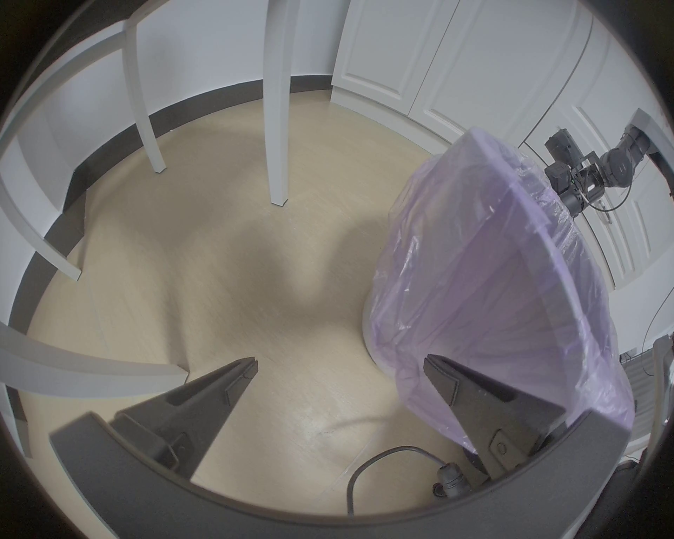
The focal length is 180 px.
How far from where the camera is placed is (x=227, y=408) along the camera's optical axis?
0.205 feet

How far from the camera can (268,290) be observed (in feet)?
0.832

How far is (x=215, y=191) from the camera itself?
311mm

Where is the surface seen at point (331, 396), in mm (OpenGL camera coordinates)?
(-6, -162, -210)

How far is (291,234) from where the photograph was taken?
11.90 inches

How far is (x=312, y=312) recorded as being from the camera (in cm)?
25.3

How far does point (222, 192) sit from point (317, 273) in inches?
10.28

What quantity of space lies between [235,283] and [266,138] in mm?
212

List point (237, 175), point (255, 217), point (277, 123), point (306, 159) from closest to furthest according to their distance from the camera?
point (277, 123) → point (255, 217) → point (237, 175) → point (306, 159)

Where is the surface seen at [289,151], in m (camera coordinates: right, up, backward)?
(-0.121, 0.316, -0.416)

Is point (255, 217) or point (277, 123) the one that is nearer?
point (277, 123)

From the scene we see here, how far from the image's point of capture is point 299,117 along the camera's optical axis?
0.533 m

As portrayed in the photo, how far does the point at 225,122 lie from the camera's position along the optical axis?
0.454 m

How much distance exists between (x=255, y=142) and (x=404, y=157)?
468mm

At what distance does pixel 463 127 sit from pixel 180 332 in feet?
3.030

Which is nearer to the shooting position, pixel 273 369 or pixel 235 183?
pixel 273 369

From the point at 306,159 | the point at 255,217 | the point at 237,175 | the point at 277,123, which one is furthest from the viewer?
the point at 306,159

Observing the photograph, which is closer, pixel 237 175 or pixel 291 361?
pixel 291 361

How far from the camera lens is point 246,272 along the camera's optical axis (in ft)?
0.845

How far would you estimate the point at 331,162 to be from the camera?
1.384ft

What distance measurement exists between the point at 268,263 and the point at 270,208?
11.8 centimetres

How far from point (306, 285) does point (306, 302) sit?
1.06 inches

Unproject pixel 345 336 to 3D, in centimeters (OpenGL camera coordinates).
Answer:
(1.4, -9.2, -24.8)
